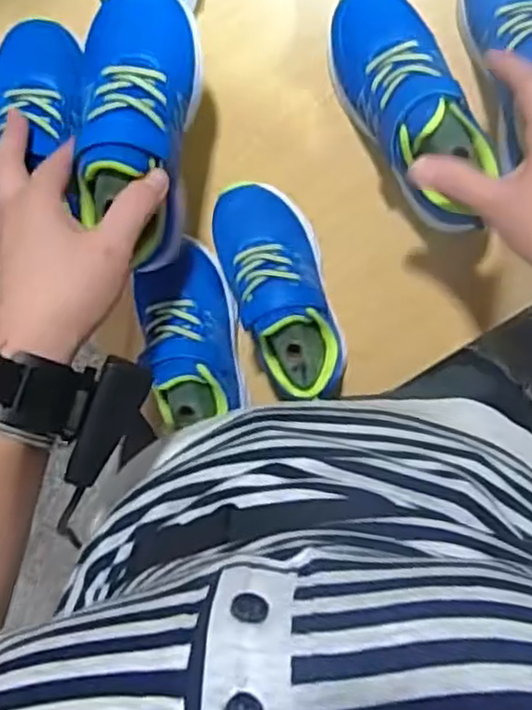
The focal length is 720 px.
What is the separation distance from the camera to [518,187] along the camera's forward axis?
402 millimetres

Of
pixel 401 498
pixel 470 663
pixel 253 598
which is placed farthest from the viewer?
pixel 401 498

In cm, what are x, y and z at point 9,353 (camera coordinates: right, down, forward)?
(-12.9, -0.3, 37.7)

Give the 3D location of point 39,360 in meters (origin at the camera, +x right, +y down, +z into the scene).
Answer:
(-0.116, 0.001, 0.383)

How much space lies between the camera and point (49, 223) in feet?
1.306

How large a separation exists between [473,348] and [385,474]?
231mm

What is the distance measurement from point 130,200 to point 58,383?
0.357 feet

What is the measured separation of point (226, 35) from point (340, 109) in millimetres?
103

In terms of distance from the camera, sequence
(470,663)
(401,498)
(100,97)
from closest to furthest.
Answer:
(470,663) → (401,498) → (100,97)

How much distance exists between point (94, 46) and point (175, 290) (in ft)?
0.578

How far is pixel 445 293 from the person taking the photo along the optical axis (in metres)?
0.547

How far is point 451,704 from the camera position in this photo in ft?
0.664

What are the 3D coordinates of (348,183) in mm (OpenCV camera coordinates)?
(63, -131, 533)

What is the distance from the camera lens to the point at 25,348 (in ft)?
1.247

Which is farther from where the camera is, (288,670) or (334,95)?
(334,95)

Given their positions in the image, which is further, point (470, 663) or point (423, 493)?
point (423, 493)

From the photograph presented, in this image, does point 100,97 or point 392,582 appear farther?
point 100,97

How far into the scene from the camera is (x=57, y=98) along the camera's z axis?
49.1cm

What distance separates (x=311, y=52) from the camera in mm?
520

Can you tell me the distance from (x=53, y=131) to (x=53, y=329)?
169 mm

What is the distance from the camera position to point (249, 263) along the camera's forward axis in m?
0.502

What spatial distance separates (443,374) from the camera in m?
0.577

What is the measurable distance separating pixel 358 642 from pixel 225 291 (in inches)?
13.80
